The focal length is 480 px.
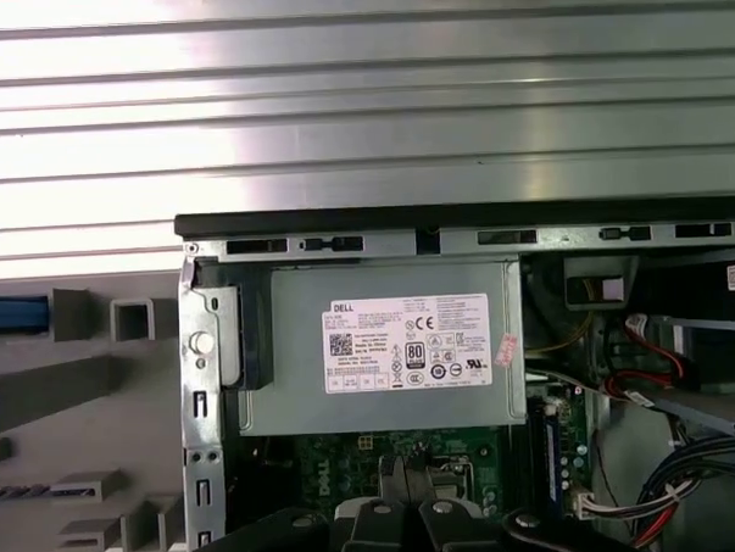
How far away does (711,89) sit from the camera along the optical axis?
0.39m

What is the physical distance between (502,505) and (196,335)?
271 mm

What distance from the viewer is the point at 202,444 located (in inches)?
8.04

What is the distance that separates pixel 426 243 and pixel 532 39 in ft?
0.88

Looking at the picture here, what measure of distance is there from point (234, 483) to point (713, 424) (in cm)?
24.4

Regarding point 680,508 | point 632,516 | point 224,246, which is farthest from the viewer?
point 680,508

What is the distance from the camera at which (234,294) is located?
0.21 m

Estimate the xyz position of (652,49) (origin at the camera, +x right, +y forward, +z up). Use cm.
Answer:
(23.0, 38.6, 18.3)

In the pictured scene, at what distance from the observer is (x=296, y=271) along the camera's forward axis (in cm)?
22.0

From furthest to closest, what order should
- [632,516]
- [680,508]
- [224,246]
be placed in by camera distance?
[680,508] > [632,516] > [224,246]

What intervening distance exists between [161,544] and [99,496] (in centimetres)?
5.8

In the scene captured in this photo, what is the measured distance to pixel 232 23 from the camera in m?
0.38

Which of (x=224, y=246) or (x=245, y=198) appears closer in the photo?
(x=224, y=246)

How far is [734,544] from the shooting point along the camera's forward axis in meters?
0.36

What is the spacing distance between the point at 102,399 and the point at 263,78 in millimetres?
277

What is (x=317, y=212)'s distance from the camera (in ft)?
0.69

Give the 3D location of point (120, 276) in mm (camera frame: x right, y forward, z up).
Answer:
(-190, 371, 0)

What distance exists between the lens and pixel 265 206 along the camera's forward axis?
14.89 inches

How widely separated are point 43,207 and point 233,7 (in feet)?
0.71

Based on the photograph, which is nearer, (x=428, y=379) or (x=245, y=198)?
(x=428, y=379)

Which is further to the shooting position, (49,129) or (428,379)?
(49,129)

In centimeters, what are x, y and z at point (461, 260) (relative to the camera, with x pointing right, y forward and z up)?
(4.3, 22.2, 0.7)

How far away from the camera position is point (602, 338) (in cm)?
36.3
